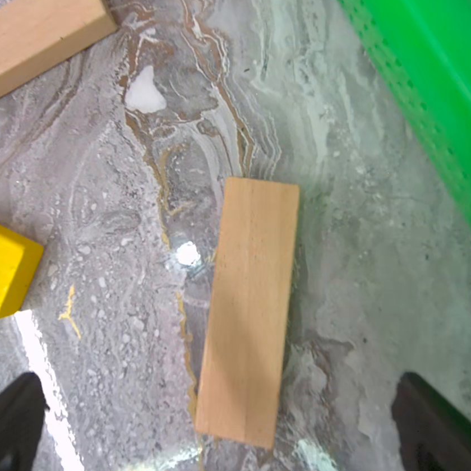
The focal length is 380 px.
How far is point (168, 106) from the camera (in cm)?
17.2
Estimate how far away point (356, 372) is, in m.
0.146
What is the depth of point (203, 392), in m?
0.139
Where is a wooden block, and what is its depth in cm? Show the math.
Pixel: (256, 244)
Edges: (210, 308), (286, 317)
Size in pixels = sqrt((286 - 210)^2 + (317 - 308)^2) = 77 px
True size ≈ 2.8 cm
Distance from the camera = focal length * true size / size in pixels = 380 * 2.8 / 77 = 13.8 cm
